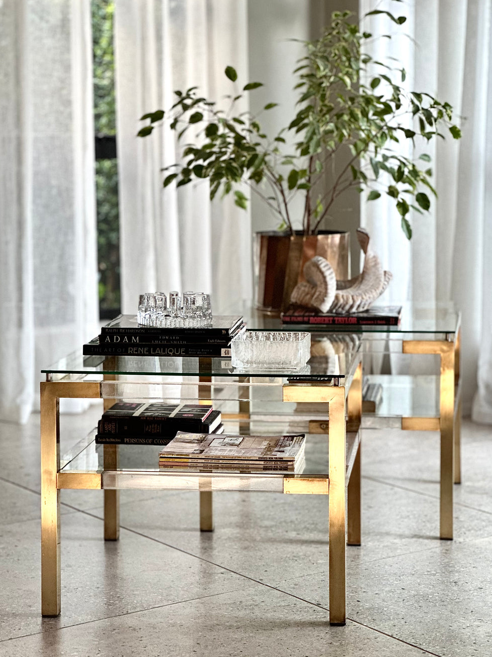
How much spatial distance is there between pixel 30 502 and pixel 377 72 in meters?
2.16

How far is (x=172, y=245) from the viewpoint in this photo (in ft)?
13.2

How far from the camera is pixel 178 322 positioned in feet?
6.98

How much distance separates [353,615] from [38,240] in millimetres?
2446

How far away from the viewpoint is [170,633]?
195 cm

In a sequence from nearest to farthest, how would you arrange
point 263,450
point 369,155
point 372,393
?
point 263,450, point 372,393, point 369,155

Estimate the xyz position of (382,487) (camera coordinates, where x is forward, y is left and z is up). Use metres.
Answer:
(3.00, -0.42, -0.49)

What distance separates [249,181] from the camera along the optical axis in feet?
13.7

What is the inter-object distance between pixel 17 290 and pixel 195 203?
0.81 m

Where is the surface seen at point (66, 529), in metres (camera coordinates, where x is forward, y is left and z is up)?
(2.61, 0.48, -0.53)

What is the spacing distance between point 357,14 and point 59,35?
47.5 inches

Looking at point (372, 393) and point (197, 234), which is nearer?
point (372, 393)

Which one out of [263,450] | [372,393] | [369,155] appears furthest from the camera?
[369,155]

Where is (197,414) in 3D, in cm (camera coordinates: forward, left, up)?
(222, 11, -19)

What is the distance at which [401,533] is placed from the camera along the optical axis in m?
2.57

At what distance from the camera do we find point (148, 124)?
408 cm

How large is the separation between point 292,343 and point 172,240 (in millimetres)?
2131

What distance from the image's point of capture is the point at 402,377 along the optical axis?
10.2 ft

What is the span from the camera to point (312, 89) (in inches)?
112

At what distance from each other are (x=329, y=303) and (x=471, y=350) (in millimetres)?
1529

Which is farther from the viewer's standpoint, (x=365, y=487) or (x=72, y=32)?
(x=72, y=32)

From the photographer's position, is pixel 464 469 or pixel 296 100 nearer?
pixel 464 469

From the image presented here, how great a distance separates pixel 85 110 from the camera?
4.00 metres
